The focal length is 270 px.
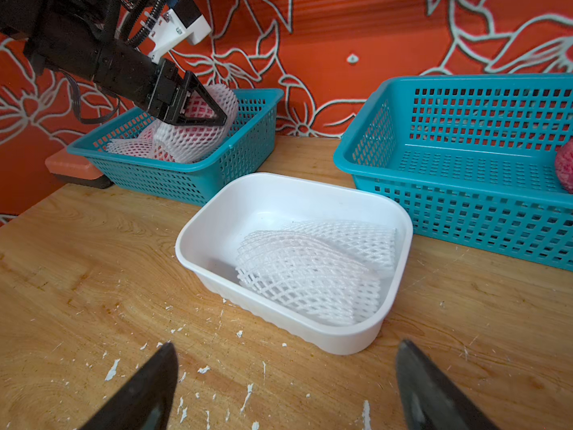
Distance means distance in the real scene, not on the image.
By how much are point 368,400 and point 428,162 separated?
349 mm

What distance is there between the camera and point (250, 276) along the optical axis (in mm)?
278

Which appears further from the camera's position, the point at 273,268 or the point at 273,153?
the point at 273,153

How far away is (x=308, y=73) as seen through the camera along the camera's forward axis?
540 millimetres

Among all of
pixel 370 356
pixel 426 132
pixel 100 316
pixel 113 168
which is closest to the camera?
pixel 370 356

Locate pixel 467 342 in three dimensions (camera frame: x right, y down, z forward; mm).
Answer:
(164, 107, 251)

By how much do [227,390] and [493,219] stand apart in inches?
11.75

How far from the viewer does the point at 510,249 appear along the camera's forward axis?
0.289m

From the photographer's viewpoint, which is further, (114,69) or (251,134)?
(251,134)

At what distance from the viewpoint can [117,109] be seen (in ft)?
2.281

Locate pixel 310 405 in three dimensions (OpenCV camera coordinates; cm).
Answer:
(2.1, 15.1, 24.1)

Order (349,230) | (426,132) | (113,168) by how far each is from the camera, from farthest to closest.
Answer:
1. (113,168)
2. (426,132)
3. (349,230)

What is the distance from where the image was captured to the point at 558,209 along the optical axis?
22.6 centimetres

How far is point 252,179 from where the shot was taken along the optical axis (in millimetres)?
397

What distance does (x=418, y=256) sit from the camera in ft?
1.066

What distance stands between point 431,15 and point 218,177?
39.7 centimetres

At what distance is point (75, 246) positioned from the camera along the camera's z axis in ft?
1.530

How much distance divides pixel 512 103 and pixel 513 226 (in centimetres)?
23.0

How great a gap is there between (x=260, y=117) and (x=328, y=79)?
0.589 ft

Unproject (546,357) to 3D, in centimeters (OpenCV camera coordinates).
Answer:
(21.8, 11.1, 23.2)

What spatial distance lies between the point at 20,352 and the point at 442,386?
45.6 centimetres

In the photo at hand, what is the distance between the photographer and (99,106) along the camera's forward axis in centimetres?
73.0

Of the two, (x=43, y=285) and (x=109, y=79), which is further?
(x=43, y=285)
